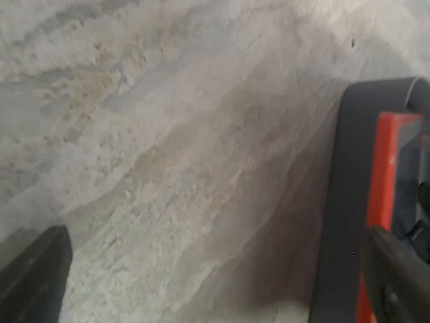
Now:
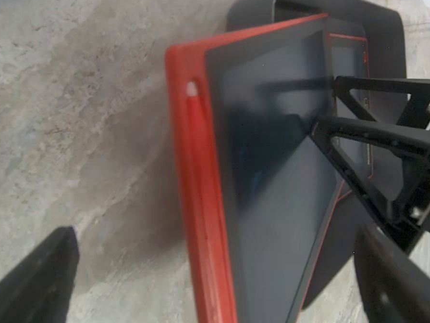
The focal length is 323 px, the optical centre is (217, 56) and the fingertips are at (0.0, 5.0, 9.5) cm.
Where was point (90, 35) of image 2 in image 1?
[245, 93]
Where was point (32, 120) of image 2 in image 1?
[193, 161]
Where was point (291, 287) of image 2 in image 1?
out of view
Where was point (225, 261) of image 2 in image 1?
out of view
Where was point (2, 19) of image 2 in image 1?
[195, 66]
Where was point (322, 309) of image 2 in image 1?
out of view
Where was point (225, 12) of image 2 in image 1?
[341, 92]
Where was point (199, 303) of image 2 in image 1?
out of view
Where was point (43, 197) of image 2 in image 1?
[184, 237]
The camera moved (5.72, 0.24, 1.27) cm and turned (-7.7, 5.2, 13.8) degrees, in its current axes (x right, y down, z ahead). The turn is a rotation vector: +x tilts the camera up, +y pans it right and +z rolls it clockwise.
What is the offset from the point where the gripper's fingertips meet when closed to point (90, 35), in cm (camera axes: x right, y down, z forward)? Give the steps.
In image 1: (245, 93)
Lens distortion: small
With the camera's turn undone = (245, 93) rotated by (7.7, -5.2, -13.8) degrees = (219, 46)
Parallax in x = 219 - 90 = 129 px
Pixels from centre = 219 - 217 = 2 px
Depth = (focal length * move right - pixels from centre * move ahead) / parallax = (323 * 5.72 - 2 * 1.27) / 129 = (1847.56 - 2.54) / 129 = 1845.02 / 129 = 14.3 cm
Right of the camera = (x - centre x) * depth / focal length = (90 - 217) * 14.3 / 323 = -5.6 cm
Down from the camera = (y - centre y) * depth / focal length = (35 - 56) * 14.3 / 323 = -0.9 cm
From the fingertips = (right, down, depth) - fingertips = (-5.6, -0.9, 14.3) - (0.0, 5.0, 9.5) = (-5.6, -5.9, 4.8) cm
Between the fingers? no
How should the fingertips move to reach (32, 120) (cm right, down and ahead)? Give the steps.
In image 1: (193, 161)
Lens distortion: small
With the camera's turn undone = (193, 161) rotated by (7.7, -5.2, -13.8) degrees = (185, 122)
Parallax in x = 185 - 32 = 153 px
Pixels from centre = 185 - 217 = -32 px
Depth = (focal length * move right - pixels from centre * move ahead) / parallax = (323 * 5.72 - (-32) * 1.27) / 153 = (1847.56 - (-40.64)) / 153 = 1888.2 / 153 = 12.3 cm
Right of the camera ≈ -7.0 cm
Down from the camera ≈ 2.3 cm
From the fingertips = (right, down, depth) - fingertips = (-7.0, 2.3, 12.3) - (0.0, 5.0, 9.5) = (-7.0, -2.7, 2.8) cm
Between the fingers? no
